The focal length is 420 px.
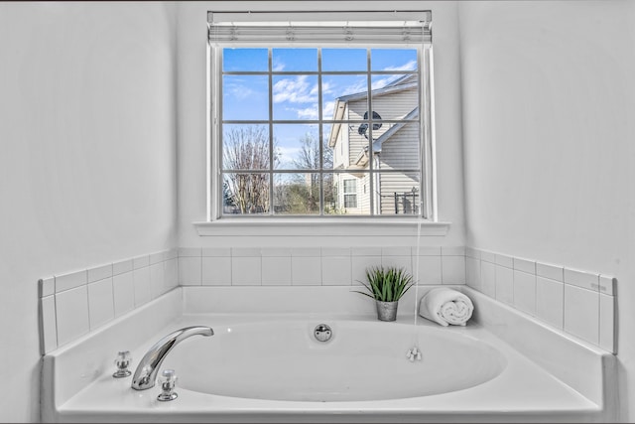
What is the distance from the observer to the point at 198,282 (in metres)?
2.09

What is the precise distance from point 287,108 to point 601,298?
1.66 metres

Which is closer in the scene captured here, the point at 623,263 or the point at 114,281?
the point at 623,263

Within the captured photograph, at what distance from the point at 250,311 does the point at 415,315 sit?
2.59 ft

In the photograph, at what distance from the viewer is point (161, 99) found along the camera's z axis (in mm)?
1925

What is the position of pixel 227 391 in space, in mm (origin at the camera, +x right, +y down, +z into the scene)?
(-366, 732, 1716)

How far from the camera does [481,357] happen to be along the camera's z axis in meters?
1.58

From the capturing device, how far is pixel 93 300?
52.4 inches

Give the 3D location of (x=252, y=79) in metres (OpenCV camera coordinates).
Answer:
(-0.35, -0.71, 2.26)

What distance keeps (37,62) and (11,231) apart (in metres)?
0.46

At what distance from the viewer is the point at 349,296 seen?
2.07m

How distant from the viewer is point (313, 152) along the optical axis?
2250 millimetres

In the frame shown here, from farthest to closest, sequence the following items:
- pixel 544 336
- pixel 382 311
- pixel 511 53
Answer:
pixel 382 311 → pixel 511 53 → pixel 544 336

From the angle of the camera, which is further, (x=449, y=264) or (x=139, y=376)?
(x=449, y=264)

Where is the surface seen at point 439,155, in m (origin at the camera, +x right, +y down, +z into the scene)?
(0.61, -0.28, 2.12)

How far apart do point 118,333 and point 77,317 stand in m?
0.20

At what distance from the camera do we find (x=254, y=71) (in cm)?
226

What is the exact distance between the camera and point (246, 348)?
1.84 meters

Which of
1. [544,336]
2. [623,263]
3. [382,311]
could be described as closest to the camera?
[623,263]

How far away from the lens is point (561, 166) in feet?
4.23

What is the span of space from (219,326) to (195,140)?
92 cm

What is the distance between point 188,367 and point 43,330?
0.65m

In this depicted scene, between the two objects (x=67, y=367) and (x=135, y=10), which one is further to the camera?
(x=135, y=10)
